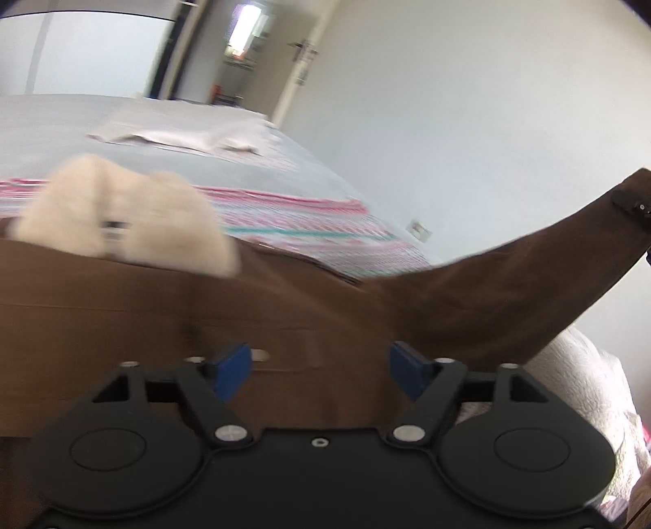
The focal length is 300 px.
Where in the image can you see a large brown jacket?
(204,318)

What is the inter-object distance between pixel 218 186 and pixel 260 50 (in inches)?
93.50

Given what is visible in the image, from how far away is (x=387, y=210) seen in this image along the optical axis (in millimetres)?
1450

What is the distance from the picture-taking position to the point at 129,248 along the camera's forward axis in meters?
0.252

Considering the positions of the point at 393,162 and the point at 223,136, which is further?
the point at 393,162

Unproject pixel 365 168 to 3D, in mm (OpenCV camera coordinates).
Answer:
(244, -573, 1508)

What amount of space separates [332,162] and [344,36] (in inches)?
34.43

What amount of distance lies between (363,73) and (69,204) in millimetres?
1674

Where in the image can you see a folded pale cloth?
(175, 136)

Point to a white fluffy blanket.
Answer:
(582, 387)

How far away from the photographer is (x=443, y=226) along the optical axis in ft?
4.108

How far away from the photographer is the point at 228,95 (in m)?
3.607

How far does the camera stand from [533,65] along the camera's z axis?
798 millimetres

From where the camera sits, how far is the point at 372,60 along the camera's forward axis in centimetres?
135.1

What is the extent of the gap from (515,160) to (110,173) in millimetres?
1296

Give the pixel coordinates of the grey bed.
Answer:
(49,134)

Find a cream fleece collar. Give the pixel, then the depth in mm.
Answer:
(122, 220), 292 mm

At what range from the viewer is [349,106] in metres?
1.520

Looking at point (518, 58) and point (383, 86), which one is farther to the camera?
point (383, 86)

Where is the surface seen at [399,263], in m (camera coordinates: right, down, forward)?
(0.151, -0.027, 0.556)

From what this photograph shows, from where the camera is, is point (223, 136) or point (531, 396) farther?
point (223, 136)

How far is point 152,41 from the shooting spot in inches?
47.25
